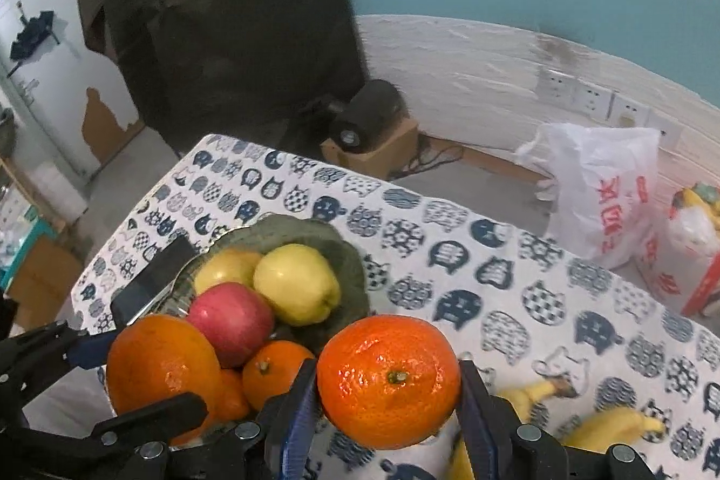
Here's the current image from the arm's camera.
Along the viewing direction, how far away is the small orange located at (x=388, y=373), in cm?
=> 9 cm.
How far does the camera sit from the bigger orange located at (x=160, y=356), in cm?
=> 12 cm.
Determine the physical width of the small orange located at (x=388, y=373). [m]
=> 0.04 m.
